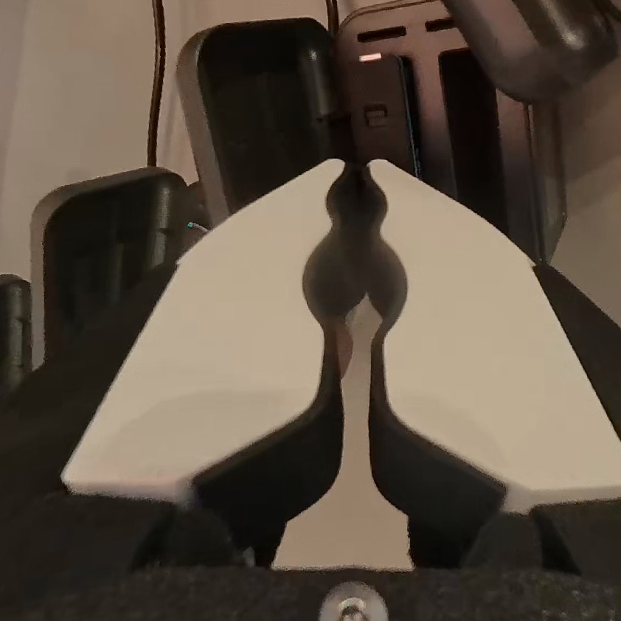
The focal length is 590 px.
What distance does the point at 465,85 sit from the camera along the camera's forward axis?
0.129 meters

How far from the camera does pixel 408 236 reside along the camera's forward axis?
0.100 m

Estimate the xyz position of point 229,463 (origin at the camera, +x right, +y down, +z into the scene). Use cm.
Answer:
(-0.8, 1.6, 7.0)

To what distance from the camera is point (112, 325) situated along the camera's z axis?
0.087m

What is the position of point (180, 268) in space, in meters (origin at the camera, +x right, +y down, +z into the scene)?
(-0.020, -0.008, 0.095)

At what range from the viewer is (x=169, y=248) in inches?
7.94

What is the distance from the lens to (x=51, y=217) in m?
0.157

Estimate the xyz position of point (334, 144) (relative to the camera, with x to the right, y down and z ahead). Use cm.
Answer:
(0.7, -4.4, 14.7)

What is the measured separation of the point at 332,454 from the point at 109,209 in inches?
4.84

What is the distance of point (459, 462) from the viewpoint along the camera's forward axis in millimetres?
68

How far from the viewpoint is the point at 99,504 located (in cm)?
6.8

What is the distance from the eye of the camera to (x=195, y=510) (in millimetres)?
67

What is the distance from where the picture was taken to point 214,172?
0.125 metres
